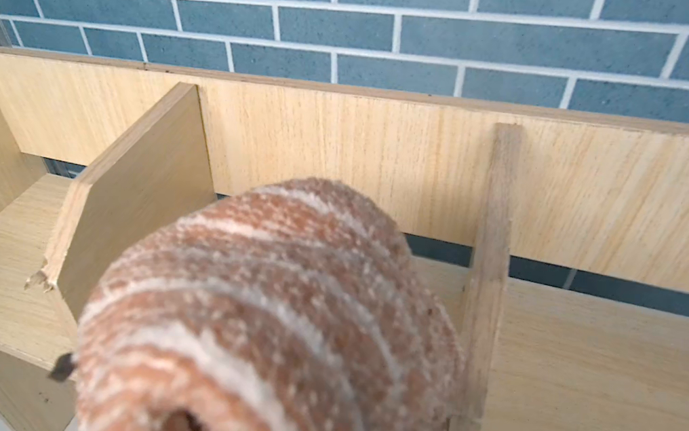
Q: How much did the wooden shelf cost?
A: The photo doesn't show what the shelf cost, so I can't tell.
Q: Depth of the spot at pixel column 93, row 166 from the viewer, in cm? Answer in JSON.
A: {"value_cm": 20.3}
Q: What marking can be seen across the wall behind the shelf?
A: It has a brick pattern with pale lines between the blue bricks.
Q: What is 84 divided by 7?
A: 84 divided by 7 is 12.
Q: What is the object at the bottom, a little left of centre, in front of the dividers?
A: A fuzzy, rounded brown-and-white striped item
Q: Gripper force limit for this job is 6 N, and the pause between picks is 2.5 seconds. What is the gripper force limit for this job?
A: 6 N
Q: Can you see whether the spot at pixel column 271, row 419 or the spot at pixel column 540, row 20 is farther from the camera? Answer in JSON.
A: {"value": "spot at pixel column 540, row 20"}
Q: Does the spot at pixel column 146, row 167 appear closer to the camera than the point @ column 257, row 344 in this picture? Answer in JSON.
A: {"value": false}
